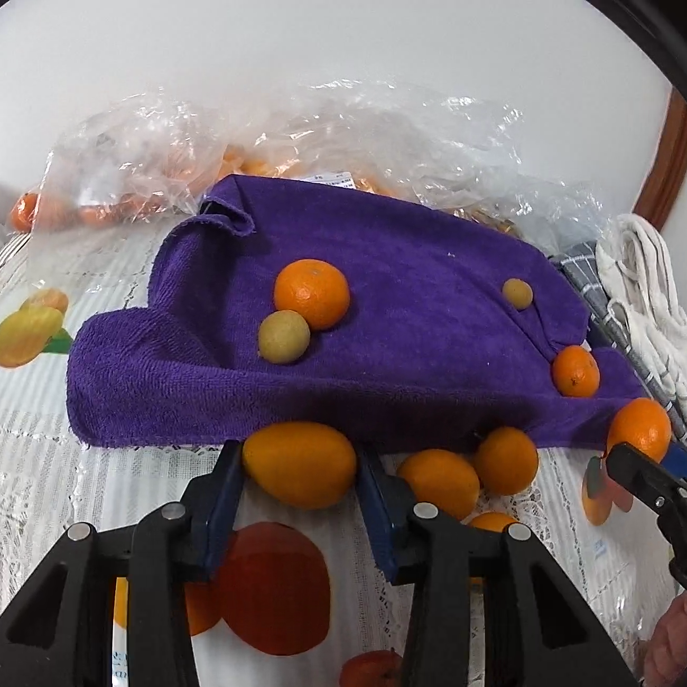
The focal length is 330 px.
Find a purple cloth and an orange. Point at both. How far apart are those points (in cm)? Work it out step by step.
Purple cloth: pixel (428, 361), depth ≈ 17.2 cm
Orange: pixel (313, 289), depth ≈ 15.6 cm
Gap in the image plane ≈ 7.4 cm
Depth gap = 17.2 - 15.6 = 1.6 cm
Straight-line distance = √(gap in the image plane² + depth gap²) = √(7.4² + 1.6²) = 7.6 cm
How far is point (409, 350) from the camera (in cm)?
17.5
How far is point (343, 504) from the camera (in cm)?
12.1
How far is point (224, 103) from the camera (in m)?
0.255
